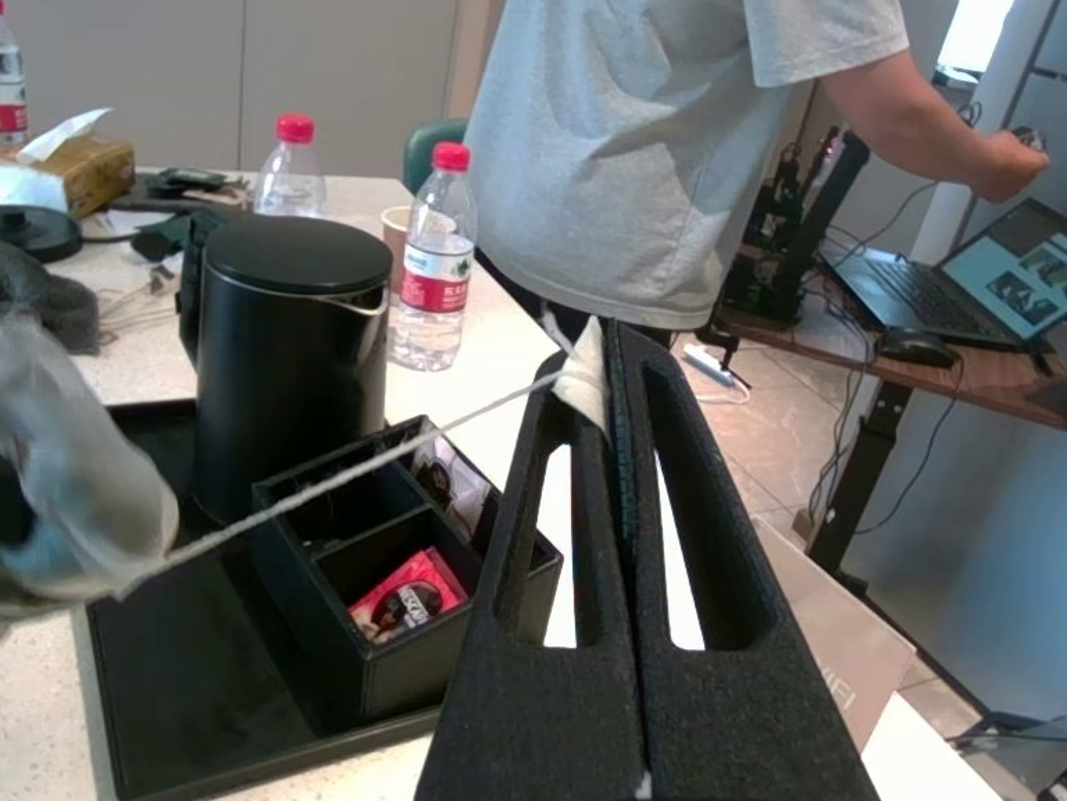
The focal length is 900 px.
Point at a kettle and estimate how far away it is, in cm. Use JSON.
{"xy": [286, 352], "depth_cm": 55.1}
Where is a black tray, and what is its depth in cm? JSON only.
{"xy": [196, 701], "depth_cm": 48.3}
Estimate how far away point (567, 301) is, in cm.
114.0
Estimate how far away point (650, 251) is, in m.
1.09
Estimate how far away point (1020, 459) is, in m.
1.55
